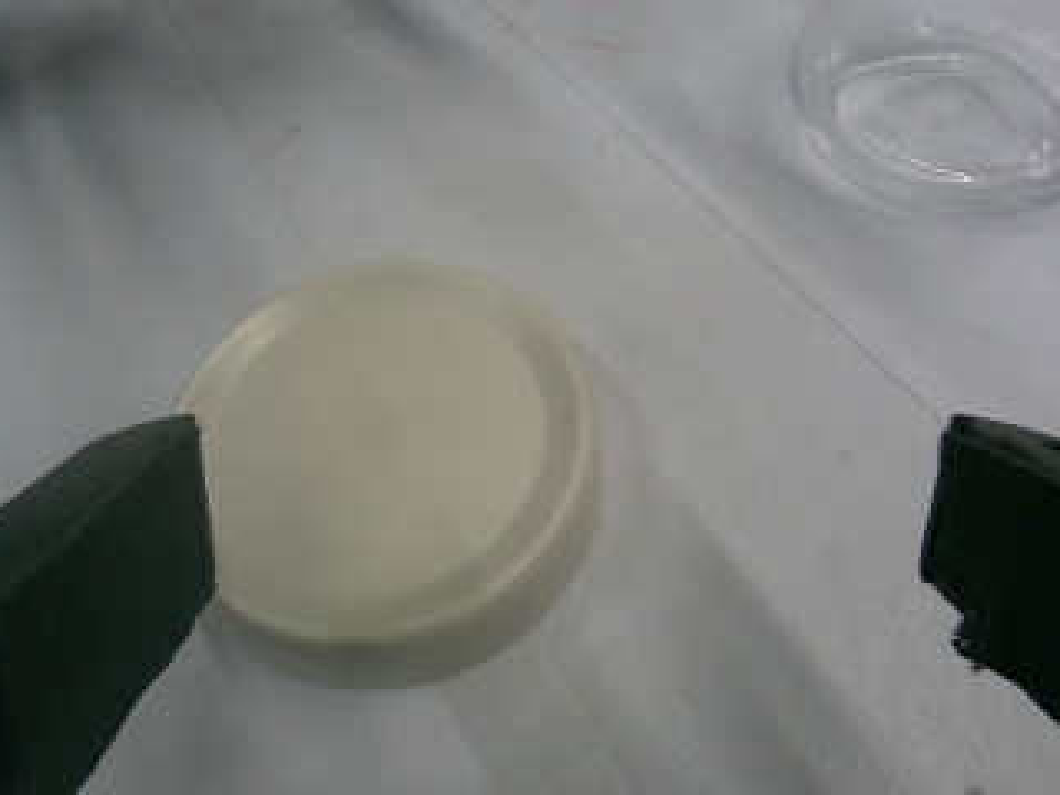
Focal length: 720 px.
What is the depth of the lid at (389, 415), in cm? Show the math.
Physical span ≈ 8.2 cm
Endpoints: (361, 270), (439, 674)
Apparent span = √((439 − 361)² + (674 − 270)²) = 411 px
Distance = focal length × physical span ÷ apparent span = 720 × 8.2 ÷ 411 = 14.4 cm
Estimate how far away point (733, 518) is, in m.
0.138
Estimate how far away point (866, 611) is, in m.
0.127
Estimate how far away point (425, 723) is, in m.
0.123
